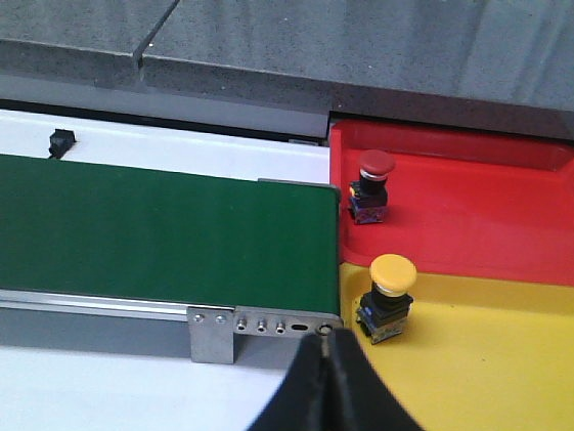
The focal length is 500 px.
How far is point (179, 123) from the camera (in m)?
0.644
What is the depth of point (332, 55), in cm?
62.8
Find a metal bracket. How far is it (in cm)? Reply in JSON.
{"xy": [215, 327], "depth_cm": 37.3}
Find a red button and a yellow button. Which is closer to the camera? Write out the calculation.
Red button: at (379, 163), depth ≈ 50.2 cm
Yellow button: at (392, 270), depth ≈ 39.8 cm
Depths: 39.8 < 50.2
Closer: yellow button
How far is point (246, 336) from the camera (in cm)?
43.0
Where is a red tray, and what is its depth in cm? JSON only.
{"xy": [485, 205], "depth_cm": 59.3}
